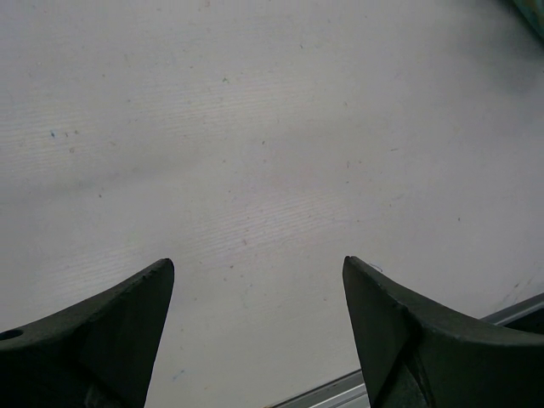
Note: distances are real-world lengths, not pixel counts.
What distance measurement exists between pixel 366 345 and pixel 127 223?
26.5 centimetres

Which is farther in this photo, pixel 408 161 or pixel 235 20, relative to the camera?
pixel 408 161

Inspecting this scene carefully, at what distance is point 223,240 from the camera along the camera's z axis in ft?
1.13

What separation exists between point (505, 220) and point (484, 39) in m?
0.24

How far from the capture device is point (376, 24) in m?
0.35

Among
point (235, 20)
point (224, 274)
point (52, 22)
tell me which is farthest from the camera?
point (224, 274)

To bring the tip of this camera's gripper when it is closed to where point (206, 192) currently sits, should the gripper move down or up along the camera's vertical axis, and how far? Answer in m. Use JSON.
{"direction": "up", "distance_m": 0.039}

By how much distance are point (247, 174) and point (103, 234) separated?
148 mm

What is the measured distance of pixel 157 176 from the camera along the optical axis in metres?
0.31

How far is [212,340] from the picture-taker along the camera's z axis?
36.0cm

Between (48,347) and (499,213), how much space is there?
530 mm

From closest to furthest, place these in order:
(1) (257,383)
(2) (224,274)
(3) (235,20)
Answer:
(3) (235,20) < (2) (224,274) < (1) (257,383)

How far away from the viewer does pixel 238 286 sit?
1.174 ft

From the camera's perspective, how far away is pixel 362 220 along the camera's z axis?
0.39 m

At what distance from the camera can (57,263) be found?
0.984 ft

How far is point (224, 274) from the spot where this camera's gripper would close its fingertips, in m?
0.21

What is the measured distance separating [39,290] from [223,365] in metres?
0.20

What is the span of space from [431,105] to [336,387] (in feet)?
1.22

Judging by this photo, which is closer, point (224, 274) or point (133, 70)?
point (133, 70)

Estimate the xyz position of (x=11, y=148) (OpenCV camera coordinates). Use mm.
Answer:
(-223, -49, 274)

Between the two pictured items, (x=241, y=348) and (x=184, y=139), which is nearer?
(x=184, y=139)

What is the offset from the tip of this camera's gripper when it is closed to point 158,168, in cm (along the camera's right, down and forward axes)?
(-10.4, -6.0, 16.4)

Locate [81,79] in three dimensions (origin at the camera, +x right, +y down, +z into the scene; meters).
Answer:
(-0.168, -0.109, 0.281)

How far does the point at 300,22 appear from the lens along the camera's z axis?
1.078 ft

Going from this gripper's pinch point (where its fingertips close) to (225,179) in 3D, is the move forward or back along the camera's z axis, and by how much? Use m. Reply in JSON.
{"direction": "forward", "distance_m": 0.185}

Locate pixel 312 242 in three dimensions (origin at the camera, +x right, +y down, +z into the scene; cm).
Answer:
(3.9, 4.1, 37.6)

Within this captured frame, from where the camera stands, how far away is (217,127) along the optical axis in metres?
0.32
